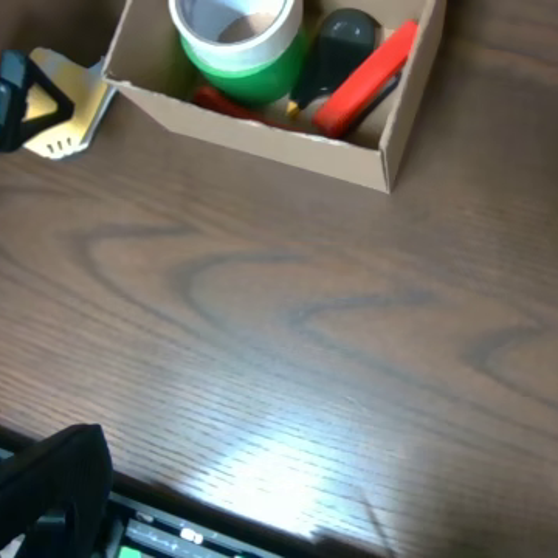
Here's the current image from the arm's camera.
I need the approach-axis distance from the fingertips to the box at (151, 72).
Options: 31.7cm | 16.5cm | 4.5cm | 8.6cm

31.7cm

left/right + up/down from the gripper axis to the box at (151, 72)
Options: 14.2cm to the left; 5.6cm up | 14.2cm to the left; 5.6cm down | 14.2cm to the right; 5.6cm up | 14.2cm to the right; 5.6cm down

14.2cm to the left; 5.6cm up

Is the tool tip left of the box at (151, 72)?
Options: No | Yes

No

